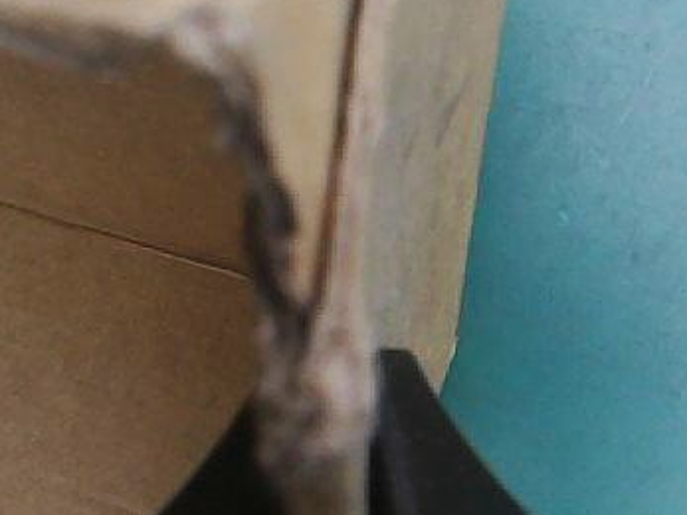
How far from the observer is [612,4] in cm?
23.9

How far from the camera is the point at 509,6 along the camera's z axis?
0.244 meters

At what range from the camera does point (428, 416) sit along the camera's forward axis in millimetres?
101

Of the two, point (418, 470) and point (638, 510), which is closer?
point (418, 470)

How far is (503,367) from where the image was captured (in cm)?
24.9

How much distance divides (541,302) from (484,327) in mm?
16

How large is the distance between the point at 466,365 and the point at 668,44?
0.094 metres

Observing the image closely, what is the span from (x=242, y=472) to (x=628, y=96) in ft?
0.585

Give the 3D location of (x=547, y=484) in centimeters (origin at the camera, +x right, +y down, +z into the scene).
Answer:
(5.0, 5.5, 24.8)

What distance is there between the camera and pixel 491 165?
24.7cm

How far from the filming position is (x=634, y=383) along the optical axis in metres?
0.243

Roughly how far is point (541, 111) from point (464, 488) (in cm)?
16.9

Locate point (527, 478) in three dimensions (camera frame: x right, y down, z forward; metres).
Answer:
(0.045, 0.054, 0.249)

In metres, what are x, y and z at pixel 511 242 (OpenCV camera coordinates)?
(0.042, -0.004, 0.247)

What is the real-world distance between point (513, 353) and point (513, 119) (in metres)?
0.058

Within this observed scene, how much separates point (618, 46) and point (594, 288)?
6.0 centimetres

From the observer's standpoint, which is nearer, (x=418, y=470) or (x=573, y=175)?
(x=418, y=470)

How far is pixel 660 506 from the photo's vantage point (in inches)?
9.57

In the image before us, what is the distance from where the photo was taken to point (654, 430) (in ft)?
0.795

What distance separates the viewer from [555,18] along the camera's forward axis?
24.2 centimetres
